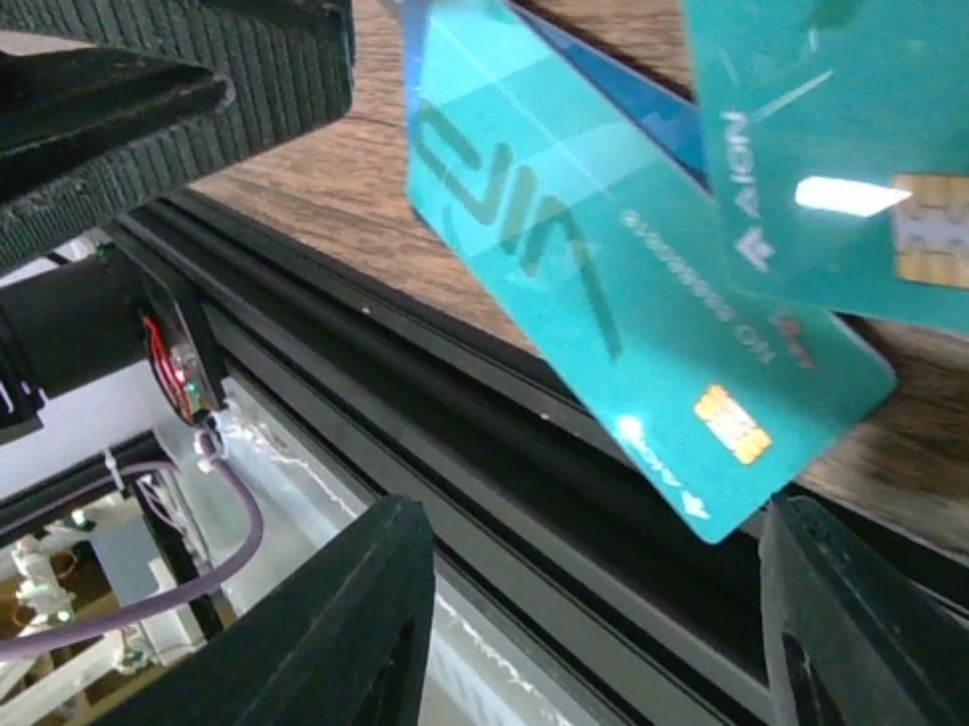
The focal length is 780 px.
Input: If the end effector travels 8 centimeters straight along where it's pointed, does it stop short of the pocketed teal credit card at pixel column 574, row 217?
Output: No
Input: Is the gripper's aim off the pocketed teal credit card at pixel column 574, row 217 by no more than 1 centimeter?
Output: No
